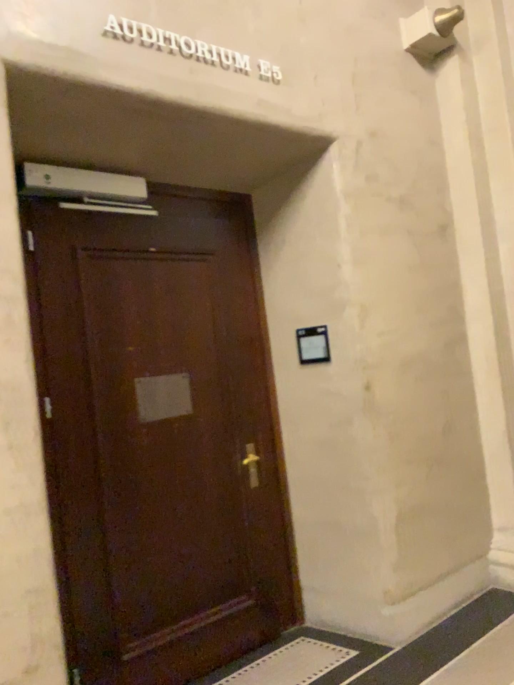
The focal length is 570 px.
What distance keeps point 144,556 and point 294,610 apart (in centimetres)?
109

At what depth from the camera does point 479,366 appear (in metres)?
3.69

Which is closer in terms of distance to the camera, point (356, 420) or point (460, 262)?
point (356, 420)

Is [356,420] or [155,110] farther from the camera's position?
[356,420]

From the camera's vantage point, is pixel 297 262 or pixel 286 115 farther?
pixel 297 262

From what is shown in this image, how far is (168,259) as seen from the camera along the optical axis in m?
3.04

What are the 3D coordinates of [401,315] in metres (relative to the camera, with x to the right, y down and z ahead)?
(0.83, -0.14, 3.31)

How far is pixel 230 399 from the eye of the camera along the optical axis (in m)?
3.20

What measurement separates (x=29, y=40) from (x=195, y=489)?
2.14 meters

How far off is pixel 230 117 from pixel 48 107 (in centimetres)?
81

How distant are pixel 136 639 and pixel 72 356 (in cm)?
137

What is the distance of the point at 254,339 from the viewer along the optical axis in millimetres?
3369

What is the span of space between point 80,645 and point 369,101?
316 centimetres

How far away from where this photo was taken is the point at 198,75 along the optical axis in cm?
254

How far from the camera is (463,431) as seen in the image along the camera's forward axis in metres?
3.62

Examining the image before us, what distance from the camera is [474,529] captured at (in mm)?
3574

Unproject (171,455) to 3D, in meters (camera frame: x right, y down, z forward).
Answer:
(-0.44, 0.58, 2.93)

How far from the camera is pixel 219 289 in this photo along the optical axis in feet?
10.6

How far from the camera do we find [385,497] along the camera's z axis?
3.05 m

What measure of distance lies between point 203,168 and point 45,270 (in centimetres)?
99

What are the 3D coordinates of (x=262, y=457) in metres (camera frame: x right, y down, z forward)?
(0.02, 0.67, 3.31)

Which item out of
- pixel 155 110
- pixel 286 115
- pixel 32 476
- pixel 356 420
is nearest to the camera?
pixel 32 476

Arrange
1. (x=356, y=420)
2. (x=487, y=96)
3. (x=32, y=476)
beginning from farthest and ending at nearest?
(x=487, y=96) → (x=356, y=420) → (x=32, y=476)
